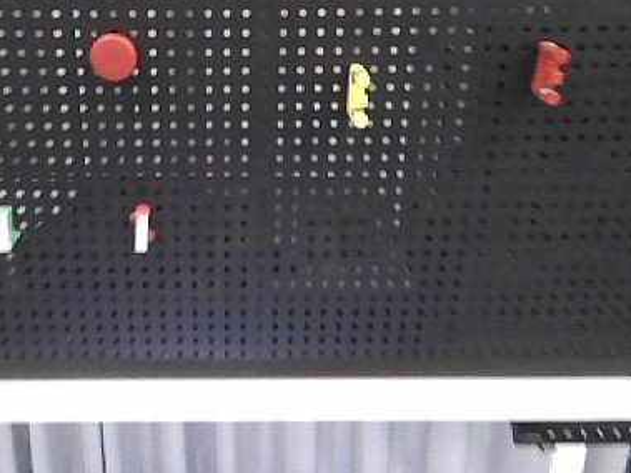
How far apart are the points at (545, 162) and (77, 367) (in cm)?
49.9
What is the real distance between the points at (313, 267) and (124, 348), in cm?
21.2
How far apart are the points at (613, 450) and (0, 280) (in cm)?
138.5
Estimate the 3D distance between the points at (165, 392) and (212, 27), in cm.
36.1
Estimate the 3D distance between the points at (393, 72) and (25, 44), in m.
0.32
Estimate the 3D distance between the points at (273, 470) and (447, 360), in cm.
103.1
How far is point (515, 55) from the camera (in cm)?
71.5
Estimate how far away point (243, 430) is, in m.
1.74
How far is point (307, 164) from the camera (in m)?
0.75
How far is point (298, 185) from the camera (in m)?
0.76
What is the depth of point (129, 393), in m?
0.83
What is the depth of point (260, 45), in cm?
70.2
